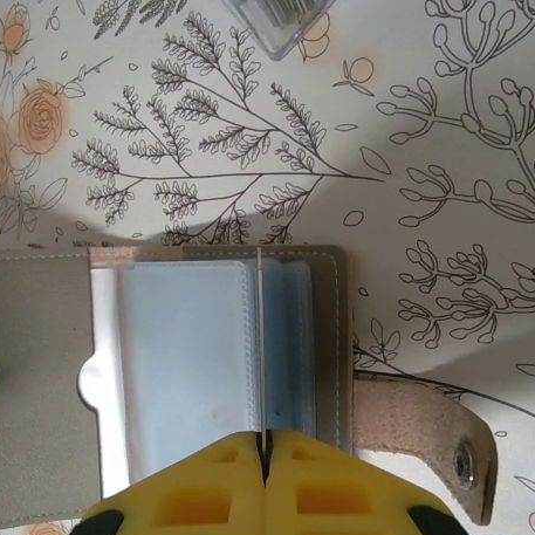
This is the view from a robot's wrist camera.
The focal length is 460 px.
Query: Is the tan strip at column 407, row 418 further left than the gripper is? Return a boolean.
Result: False
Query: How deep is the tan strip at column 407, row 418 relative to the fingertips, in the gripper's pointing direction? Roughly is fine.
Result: 0.03 metres
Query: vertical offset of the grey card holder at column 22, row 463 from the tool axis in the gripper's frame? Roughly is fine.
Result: Down 0.06 metres
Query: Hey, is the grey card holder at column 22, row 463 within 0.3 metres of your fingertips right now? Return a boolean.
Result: True
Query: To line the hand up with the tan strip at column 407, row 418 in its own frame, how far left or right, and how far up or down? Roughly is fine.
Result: Right 0.04 metres, down 0.02 metres
